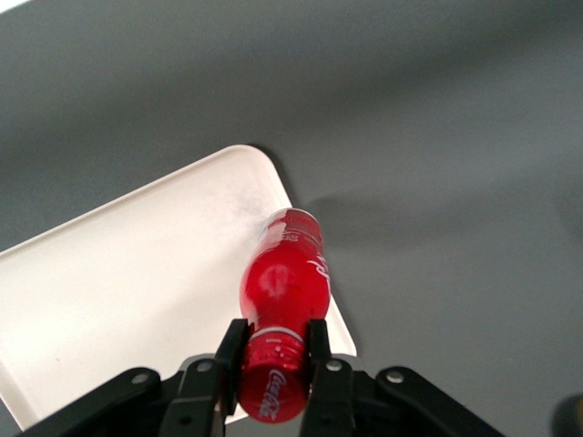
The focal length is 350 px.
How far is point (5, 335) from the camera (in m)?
0.365
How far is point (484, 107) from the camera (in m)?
0.321
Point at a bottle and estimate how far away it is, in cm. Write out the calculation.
Position in the image: (286, 279)
Opposite edges: (243, 315), (325, 316)
Span in the image = √((325 - 243)² + (316 - 315)²) = 82 px
Physical span ≈ 4.1 cm
Distance = focal length × physical span / span in the image = 350 × 4.1 / 82 = 17.5 cm
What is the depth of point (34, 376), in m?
0.375
